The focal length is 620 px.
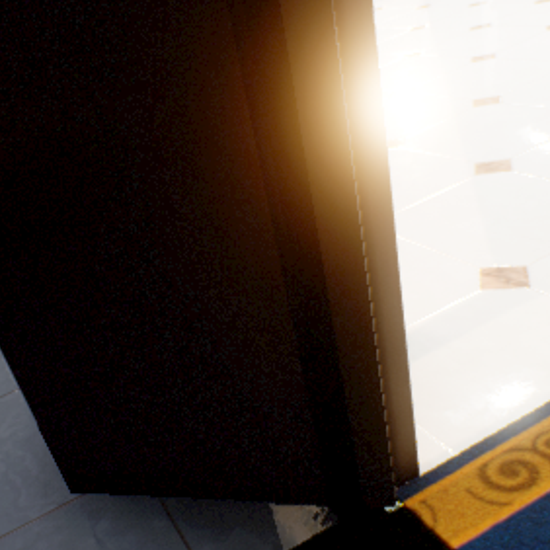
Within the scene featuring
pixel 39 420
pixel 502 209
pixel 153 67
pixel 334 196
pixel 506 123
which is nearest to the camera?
pixel 153 67

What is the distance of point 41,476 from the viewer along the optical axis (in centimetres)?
194

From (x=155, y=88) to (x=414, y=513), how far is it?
1200mm

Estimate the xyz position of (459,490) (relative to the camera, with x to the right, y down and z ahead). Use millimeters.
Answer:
(449, 552, 1682)

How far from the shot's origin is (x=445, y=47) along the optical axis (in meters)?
5.70

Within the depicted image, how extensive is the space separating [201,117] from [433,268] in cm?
167

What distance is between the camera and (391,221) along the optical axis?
1.38 m

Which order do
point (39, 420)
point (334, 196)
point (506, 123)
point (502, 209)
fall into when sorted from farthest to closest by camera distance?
point (506, 123) → point (502, 209) → point (39, 420) → point (334, 196)

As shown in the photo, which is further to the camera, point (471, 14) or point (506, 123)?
point (471, 14)

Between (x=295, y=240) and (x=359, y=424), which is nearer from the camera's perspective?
(x=295, y=240)

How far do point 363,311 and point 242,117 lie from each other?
0.48m

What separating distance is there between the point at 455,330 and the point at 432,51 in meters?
4.03

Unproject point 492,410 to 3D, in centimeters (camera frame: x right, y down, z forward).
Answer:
(60, 39, 193)

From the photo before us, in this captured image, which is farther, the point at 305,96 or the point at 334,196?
the point at 334,196

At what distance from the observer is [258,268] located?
135 centimetres

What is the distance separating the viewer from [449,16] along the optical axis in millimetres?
6747

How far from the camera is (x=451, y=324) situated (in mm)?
2317

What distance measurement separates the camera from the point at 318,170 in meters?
1.22

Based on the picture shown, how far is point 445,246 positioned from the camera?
280 cm

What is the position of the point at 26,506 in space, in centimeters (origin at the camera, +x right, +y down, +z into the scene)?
(-79, 73, 183)

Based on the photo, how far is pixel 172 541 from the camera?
65.1 inches

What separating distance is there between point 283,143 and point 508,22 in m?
5.49

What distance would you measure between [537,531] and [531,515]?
0.04m
